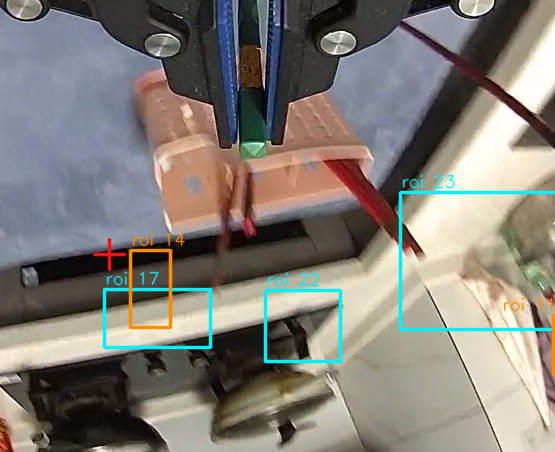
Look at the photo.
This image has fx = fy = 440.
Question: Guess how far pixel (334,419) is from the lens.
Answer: 131.5cm

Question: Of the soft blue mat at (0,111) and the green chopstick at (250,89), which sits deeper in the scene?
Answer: the soft blue mat

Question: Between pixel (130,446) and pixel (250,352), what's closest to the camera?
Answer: pixel (130,446)

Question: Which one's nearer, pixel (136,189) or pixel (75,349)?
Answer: pixel (136,189)

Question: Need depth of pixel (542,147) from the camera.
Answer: 72.7cm

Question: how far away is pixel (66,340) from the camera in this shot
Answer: 68.3cm

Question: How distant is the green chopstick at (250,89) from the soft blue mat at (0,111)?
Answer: 36.5cm

